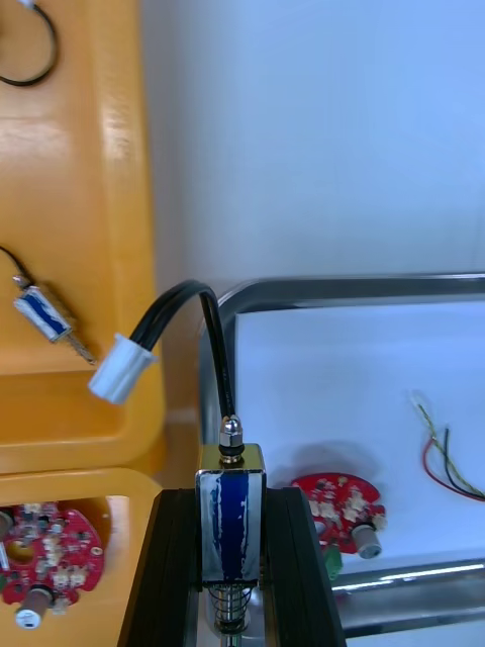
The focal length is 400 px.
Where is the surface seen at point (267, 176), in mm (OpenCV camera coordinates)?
(19, -76, 219)

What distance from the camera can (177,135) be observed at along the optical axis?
0.685ft

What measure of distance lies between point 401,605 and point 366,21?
1.237ft

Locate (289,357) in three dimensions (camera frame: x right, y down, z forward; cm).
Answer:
(3.5, 2.7, 24.7)

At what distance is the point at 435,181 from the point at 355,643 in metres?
0.35

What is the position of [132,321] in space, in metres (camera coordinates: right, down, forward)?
(-0.041, 0.003, 0.162)

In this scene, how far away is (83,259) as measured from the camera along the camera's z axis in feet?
0.71

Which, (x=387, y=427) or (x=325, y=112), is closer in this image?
(x=325, y=112)

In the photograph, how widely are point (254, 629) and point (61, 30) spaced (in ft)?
1.22

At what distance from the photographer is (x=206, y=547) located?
0.09 m

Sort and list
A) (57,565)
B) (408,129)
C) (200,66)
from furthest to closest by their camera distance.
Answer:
(57,565)
(408,129)
(200,66)

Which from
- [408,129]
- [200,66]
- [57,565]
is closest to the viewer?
[200,66]

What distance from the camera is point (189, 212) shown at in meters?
0.22

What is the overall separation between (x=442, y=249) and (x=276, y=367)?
4.95 inches

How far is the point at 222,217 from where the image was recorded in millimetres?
222

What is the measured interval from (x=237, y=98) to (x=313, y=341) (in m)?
0.14

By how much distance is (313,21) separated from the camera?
0.20 meters

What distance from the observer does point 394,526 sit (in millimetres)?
292

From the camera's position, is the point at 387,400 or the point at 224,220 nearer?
the point at 224,220

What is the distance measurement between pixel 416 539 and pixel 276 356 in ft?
0.63

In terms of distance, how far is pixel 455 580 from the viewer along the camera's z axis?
0.30 m

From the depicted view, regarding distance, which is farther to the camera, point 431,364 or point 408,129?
point 431,364

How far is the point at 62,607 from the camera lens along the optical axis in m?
0.26
